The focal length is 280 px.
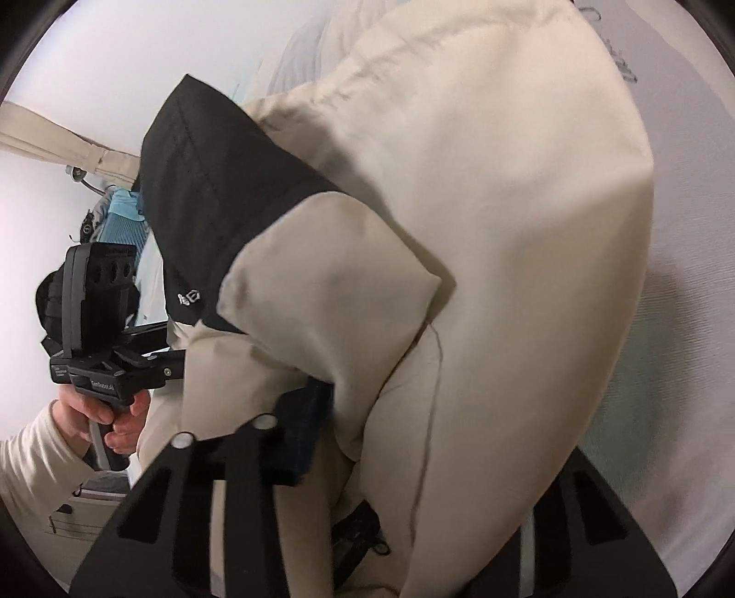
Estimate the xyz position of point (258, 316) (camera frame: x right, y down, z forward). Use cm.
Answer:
(-4.0, 0.5, 9.5)

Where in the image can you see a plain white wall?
[92,60]

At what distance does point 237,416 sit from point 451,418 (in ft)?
0.26

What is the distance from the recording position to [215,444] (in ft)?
0.24

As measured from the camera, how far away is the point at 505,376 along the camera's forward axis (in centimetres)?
7.5

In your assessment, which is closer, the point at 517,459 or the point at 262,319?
the point at 517,459

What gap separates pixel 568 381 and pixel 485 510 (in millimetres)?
45

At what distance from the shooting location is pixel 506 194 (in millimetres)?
85

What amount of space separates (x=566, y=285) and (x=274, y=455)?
3.85 inches

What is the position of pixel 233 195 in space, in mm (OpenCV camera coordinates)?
(-55, -42, 97)

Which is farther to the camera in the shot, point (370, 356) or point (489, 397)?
point (370, 356)

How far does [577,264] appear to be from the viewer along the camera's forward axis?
0.07 metres

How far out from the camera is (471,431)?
7.7 centimetres

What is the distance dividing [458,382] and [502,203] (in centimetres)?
6.1

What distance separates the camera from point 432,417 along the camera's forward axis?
88mm

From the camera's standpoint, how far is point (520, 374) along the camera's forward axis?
72mm

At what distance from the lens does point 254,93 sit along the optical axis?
1.413 ft
